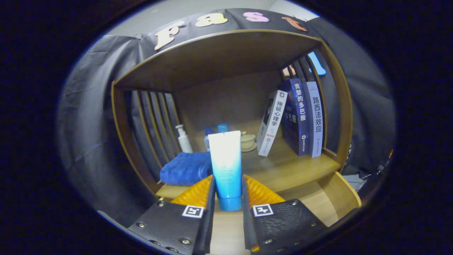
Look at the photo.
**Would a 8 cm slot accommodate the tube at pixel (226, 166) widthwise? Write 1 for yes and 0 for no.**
1

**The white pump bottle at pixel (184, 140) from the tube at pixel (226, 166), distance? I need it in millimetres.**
363 mm

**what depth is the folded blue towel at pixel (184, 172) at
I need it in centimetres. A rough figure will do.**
27 cm

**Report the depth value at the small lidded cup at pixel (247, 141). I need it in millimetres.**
426 mm

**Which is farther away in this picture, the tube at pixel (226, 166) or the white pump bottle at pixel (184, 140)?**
the white pump bottle

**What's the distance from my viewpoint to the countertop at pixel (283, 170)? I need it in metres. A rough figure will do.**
0.28 m

